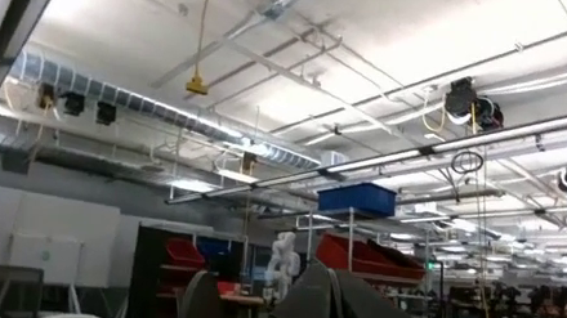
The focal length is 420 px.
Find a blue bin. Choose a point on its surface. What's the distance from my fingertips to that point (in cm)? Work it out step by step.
Where the fingertips would meet: at (332, 284), depth ≈ 10.9 cm
Blue bin: at (365, 197), depth ≈ 319.2 cm
Forward = object depth - fingertip depth = 319.2 - 10.9 = 308.3 cm
Right of the fingertips ≈ 55.2 cm
Down from the fingertips ≈ -14.1 cm
Total distance = √(forward² + right² + down²) = √(308.3² + 55.2² + (-14.1)²) = 313.5 cm
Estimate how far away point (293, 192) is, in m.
5.588
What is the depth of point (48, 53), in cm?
342.1
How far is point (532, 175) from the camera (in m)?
4.730
